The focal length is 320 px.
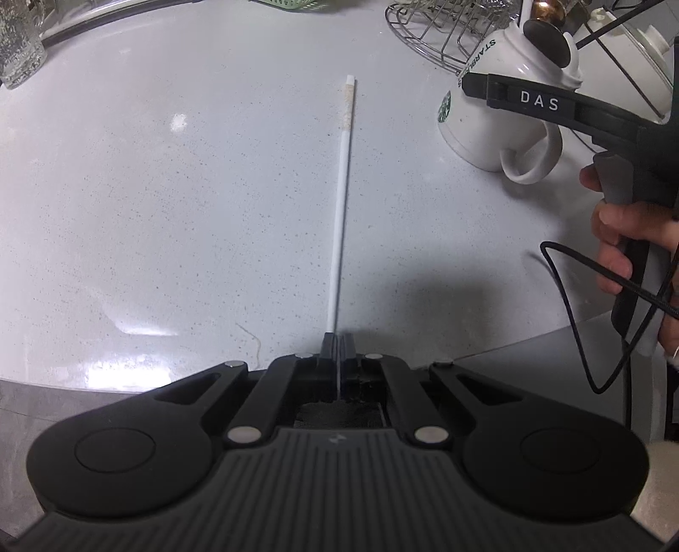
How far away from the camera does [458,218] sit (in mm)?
234

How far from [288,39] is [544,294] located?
343 millimetres

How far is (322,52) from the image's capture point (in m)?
0.26

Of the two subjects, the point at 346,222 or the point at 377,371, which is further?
the point at 346,222

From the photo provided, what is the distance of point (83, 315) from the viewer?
0.16m

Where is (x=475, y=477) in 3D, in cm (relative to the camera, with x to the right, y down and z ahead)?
(2.4, 3.7, 4.3)

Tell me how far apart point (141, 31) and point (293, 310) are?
364 mm

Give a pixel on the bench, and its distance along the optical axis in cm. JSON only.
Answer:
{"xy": [170, 191], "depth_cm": 19.7}

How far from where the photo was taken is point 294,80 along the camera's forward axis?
0.802 ft

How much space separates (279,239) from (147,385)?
12.7cm

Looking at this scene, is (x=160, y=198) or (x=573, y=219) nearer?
(x=160, y=198)

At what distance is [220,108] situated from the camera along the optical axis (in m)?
0.22

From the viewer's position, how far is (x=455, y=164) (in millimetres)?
250

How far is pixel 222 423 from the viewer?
69 mm

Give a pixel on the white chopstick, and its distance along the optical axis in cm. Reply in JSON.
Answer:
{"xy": [343, 204], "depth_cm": 21.8}

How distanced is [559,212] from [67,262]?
434 mm

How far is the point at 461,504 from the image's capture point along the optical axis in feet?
0.13

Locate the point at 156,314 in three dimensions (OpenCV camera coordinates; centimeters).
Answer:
(-11.2, 2.8, 17.5)

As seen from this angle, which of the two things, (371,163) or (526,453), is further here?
(371,163)
